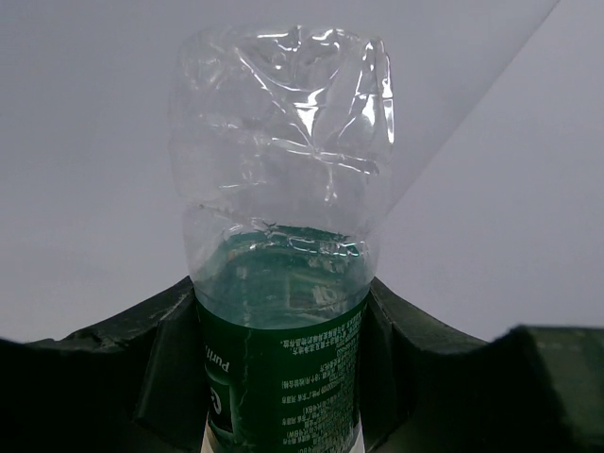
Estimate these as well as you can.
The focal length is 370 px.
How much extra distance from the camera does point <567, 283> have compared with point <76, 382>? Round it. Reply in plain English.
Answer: My estimate is 56 cm.
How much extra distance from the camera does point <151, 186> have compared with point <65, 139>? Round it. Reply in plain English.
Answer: My estimate is 8 cm.
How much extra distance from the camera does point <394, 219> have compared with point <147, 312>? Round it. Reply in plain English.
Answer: My estimate is 68 cm.
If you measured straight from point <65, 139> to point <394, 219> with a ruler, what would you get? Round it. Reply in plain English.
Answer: The distance is about 62 cm.
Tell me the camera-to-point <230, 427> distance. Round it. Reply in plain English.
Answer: 11 cm, roughly.
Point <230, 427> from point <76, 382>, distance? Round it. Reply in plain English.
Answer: Estimated: 7 cm.
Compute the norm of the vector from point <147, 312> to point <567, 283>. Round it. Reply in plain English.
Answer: It comes to 71 cm.
